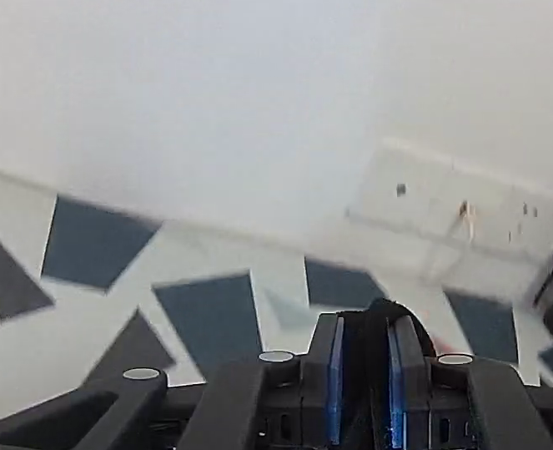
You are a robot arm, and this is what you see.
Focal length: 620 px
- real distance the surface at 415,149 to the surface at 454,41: 117 mm
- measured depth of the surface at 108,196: 599 mm
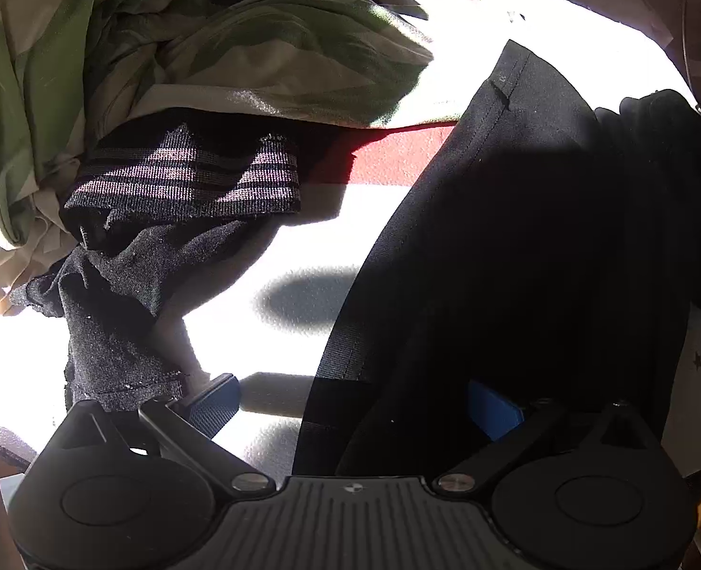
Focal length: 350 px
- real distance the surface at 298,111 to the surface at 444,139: 81 mm
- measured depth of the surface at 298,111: 159 mm
